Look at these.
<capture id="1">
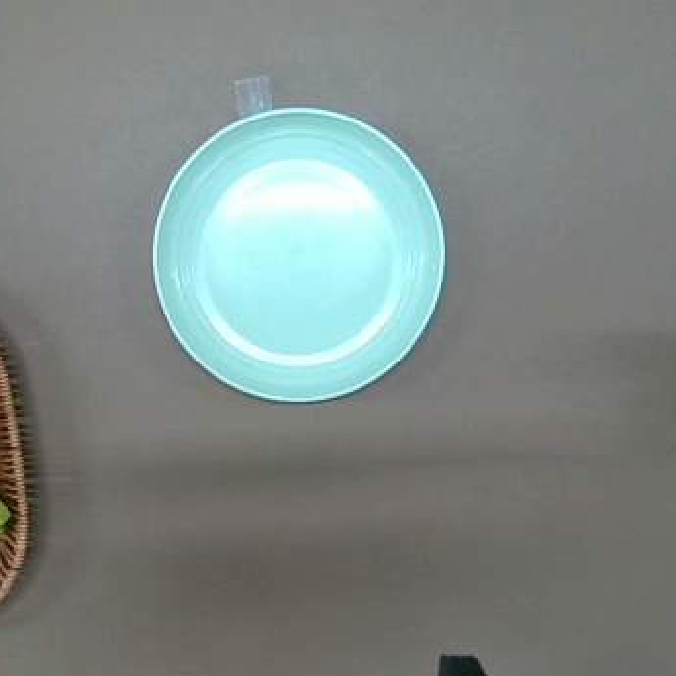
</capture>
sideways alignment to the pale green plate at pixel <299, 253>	3.4 cm to the right
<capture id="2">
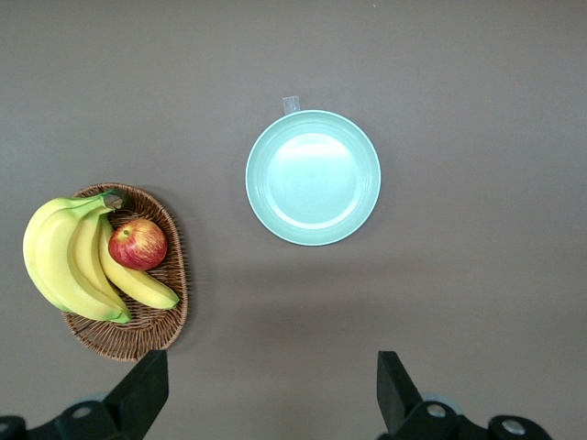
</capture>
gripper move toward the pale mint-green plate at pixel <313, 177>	3.5 cm to the right, 9.9 cm up, 38.6 cm forward
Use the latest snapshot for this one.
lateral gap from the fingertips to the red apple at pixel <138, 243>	21.2 cm to the left
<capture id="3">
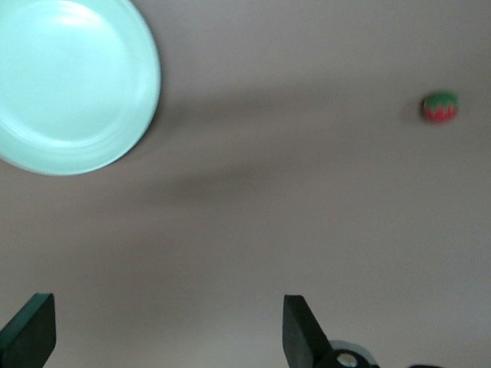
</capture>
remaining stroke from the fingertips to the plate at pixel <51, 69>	22.8 cm
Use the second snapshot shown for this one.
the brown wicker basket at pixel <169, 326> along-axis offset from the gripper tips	38.2 cm
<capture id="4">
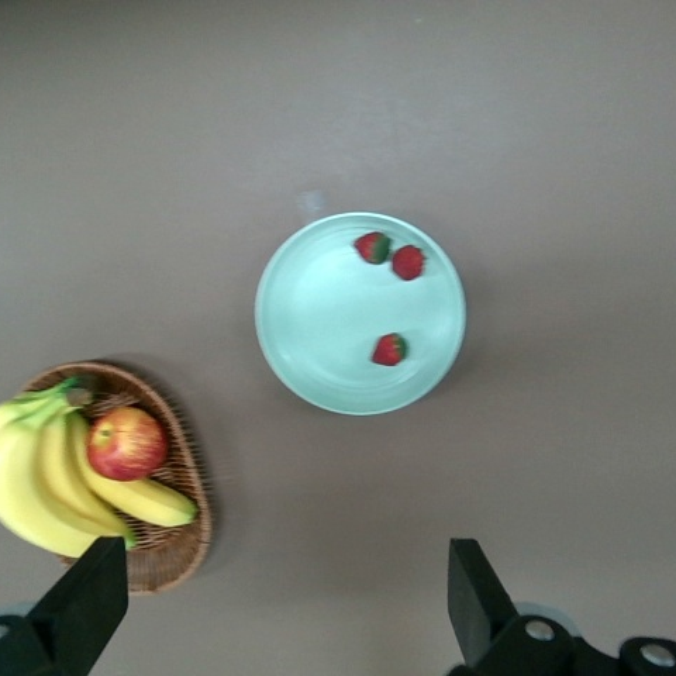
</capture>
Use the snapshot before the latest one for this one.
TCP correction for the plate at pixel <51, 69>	13.2 cm to the left, 12.9 cm up
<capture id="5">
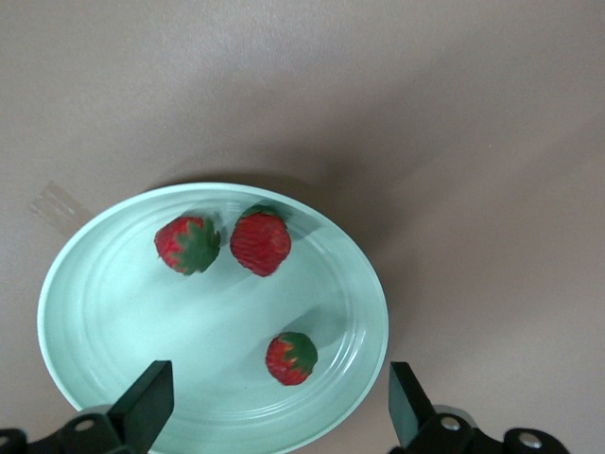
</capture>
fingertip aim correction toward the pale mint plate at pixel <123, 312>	10.1 cm to the left, 0.7 cm up
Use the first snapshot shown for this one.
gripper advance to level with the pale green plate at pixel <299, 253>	38.3 cm
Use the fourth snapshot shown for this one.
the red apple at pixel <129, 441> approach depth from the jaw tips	36.7 cm
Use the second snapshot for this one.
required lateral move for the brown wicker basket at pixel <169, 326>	left
